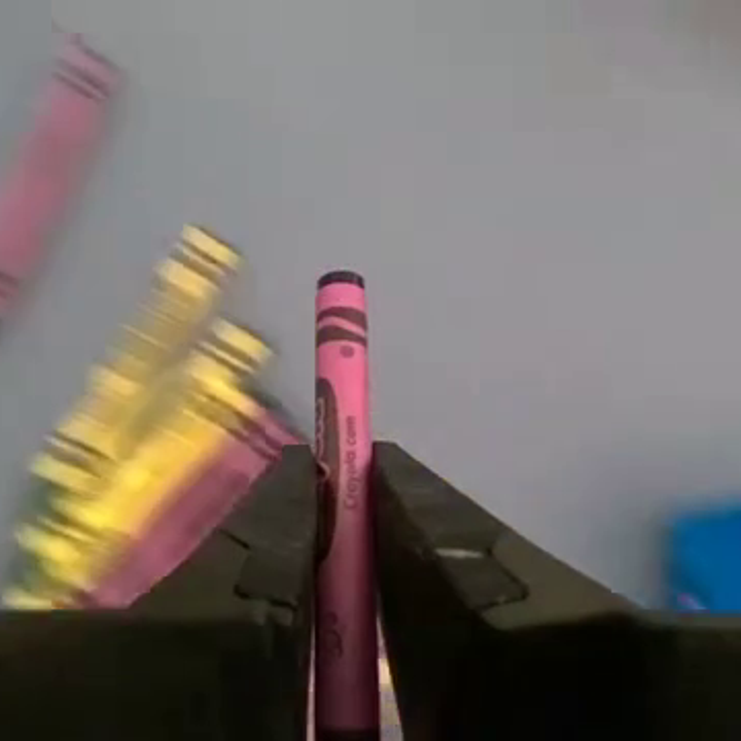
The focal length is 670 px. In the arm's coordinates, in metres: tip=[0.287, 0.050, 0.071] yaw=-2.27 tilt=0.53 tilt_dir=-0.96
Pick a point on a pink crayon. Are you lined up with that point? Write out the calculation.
Pink crayon: pixel (340, 431)
Where the gripper would land: (276, 475)
Offset right in the picture ≈ -0.004 m
Offset up in the picture ≈ 0.007 m
Picture right, in the arm's axes = (cos(yaw), sin(yaw)) = (cos(-2.27), sin(-2.27)) = (-0.644, -0.765)
Picture up, in the arm's axes = (-sin(yaw), cos(yaw)) = (0.765, -0.644)
Move = offset right * picture right + offset up * picture up = -0.004 * (-0.644, -0.765) + 0.007 * (0.765, -0.644) = (0.008, -0.001) m
Goal = tip + move = (0.287, 0.050) + (0.008, -0.001) = (0.295, 0.049) m
Distance to move = sqrt(0.008^2 + (-0.001)^2) = 0.008 m
Lined up (within 0.02 m)? 0.008 < 0.02, so yes
